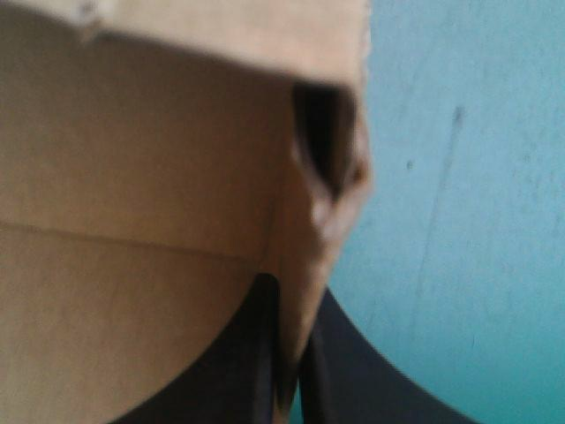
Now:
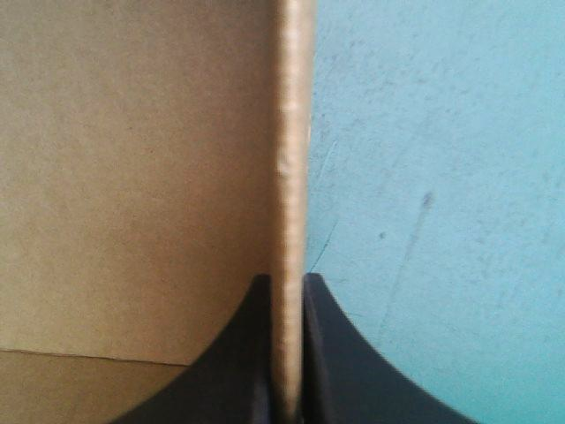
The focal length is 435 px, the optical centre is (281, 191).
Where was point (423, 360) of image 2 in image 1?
[472, 307]
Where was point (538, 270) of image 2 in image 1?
out of view
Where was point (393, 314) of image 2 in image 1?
[431, 257]
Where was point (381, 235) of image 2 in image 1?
[409, 164]
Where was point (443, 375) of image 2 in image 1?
[498, 321]
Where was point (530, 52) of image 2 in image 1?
out of view
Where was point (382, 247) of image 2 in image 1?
[411, 179]
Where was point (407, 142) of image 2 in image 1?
[428, 48]
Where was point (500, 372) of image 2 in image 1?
[564, 309]
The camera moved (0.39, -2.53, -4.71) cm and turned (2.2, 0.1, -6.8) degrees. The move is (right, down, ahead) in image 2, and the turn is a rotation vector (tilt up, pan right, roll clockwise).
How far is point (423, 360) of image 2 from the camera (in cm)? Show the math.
Match in image 1: (472, 307)
Lens distortion: small
Without the rotation = (472, 307) rotated by (-2.2, -0.1, 6.8) degrees = (457, 347)
Shift in x = 457 - 423 = 34 px
Pixels from centre = 457 - 281 = 176 px
Depth = (focal length * move right - pixels from centre * move ahead) / shift = (435 * 0.39 - 176 * (-4.71)) / 34 = (169.65 - (-828.96)) / 34 = 998.61 / 34 = 29.4 cm
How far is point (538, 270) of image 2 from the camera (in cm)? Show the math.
Match in image 1: out of view, so can't triangulate
Estimated depth: about 29.3 cm
